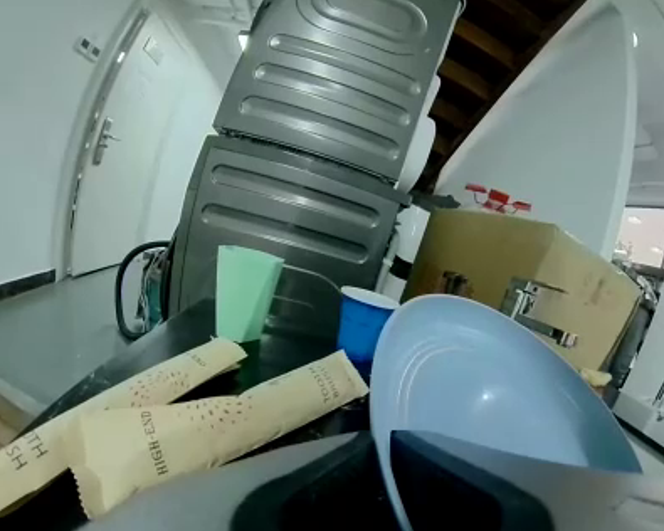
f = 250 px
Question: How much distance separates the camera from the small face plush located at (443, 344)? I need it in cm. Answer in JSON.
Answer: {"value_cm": null}

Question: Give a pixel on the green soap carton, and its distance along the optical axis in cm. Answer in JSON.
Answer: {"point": null, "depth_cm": null}

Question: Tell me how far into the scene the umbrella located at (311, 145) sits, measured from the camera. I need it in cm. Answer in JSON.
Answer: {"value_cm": null}

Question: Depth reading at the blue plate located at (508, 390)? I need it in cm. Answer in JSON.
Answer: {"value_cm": 15.7}

